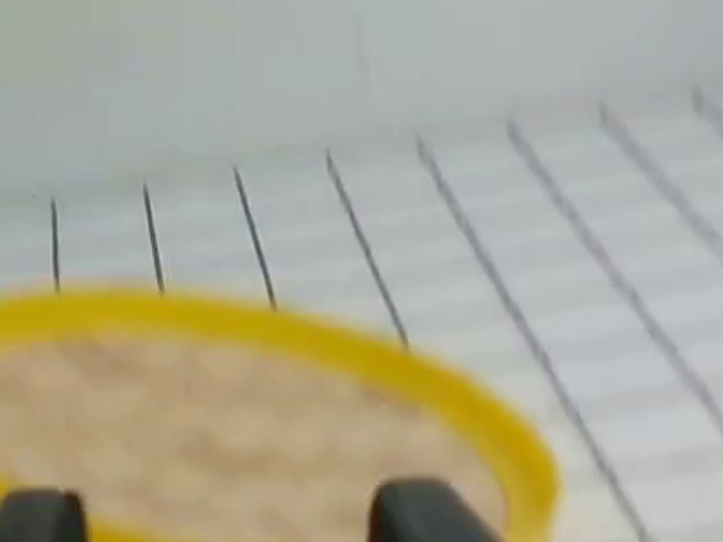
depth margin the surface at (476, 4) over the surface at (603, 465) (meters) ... 0.193
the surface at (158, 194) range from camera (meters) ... 0.712
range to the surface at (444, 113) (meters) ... 0.736
